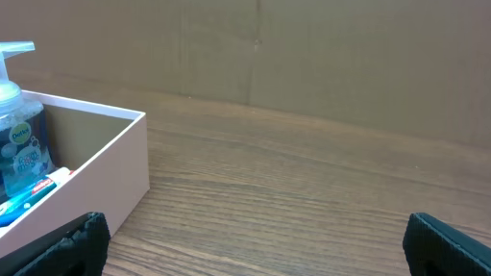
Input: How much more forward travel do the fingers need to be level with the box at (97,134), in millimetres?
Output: 247 millimetres or so.
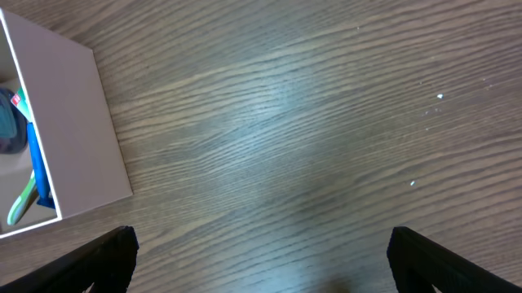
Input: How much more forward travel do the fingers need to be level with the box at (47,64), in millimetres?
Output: 183 millimetres or so.
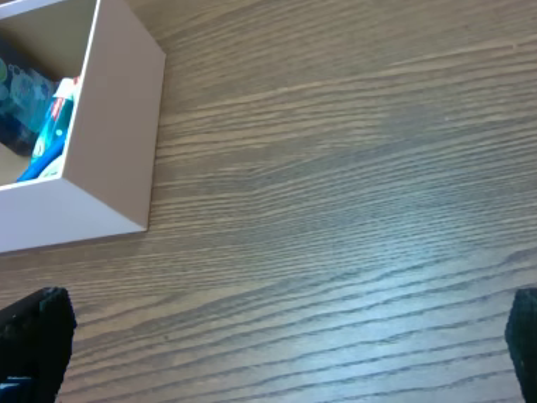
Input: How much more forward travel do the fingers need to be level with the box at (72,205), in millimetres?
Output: 193 millimetres or so.
